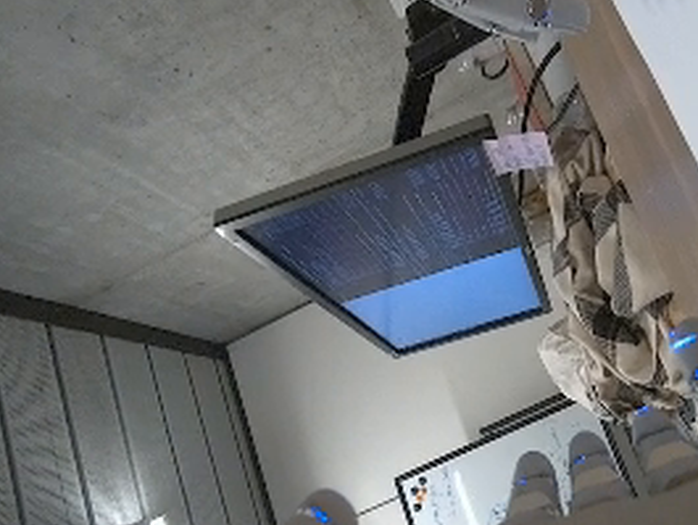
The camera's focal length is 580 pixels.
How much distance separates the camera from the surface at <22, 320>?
~199 cm
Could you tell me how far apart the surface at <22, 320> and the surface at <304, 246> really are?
~143 cm
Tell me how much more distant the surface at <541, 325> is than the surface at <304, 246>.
~139 cm
